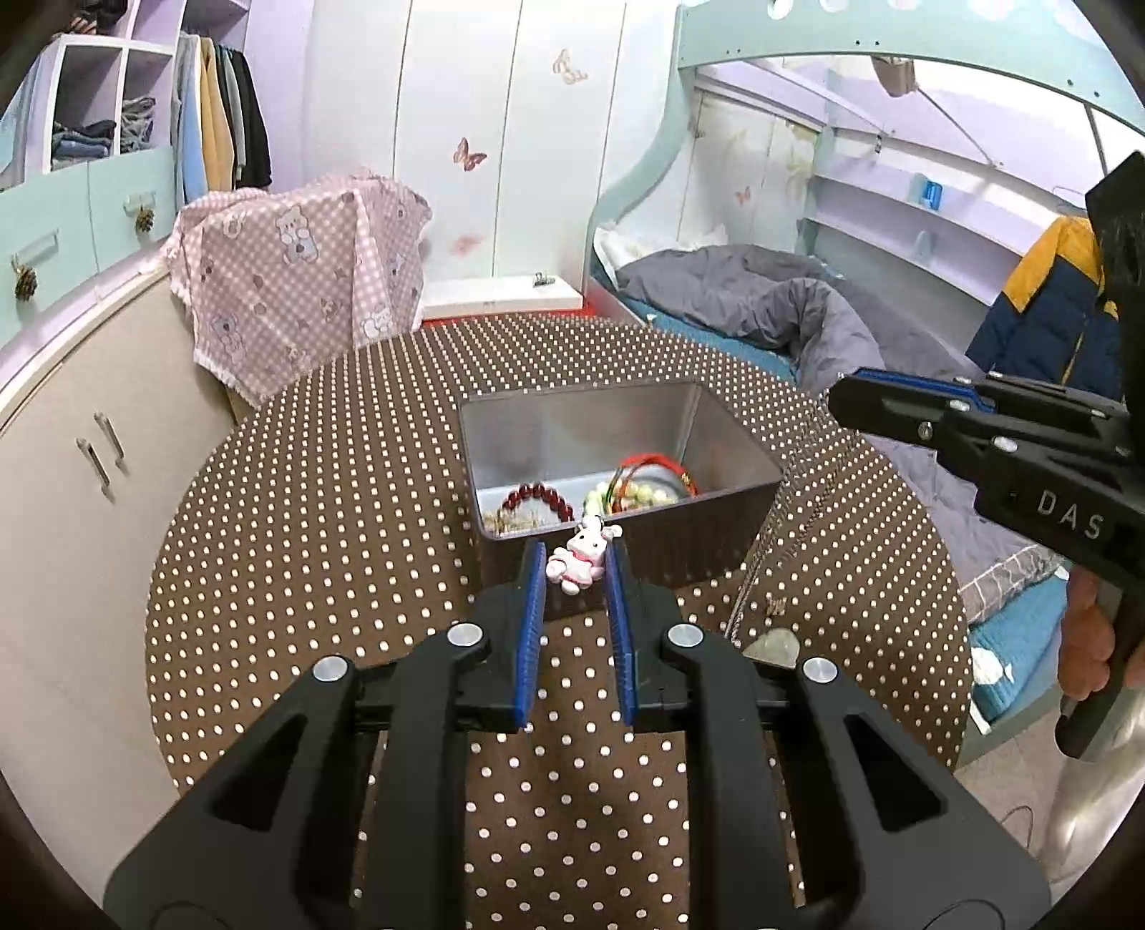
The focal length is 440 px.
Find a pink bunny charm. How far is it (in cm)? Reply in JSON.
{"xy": [574, 566], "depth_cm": 12.4}
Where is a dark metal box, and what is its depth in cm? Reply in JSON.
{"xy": [562, 437], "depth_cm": 24.8}
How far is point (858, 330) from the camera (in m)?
0.860
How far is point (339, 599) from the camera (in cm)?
18.6
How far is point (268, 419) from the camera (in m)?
0.292
